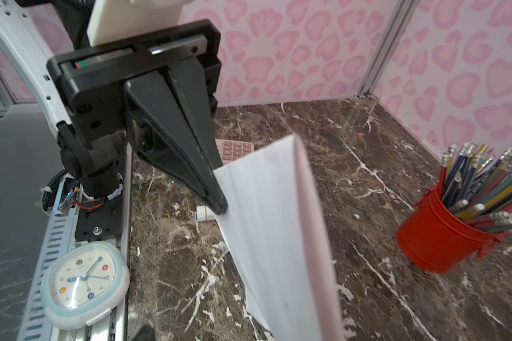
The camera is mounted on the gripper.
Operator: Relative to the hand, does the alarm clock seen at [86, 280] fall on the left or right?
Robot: Going by the photo, left.
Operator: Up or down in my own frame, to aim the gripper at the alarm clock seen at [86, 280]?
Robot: Move down.
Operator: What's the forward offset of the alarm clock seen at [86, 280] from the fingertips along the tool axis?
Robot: 0.189 m along the approach axis.
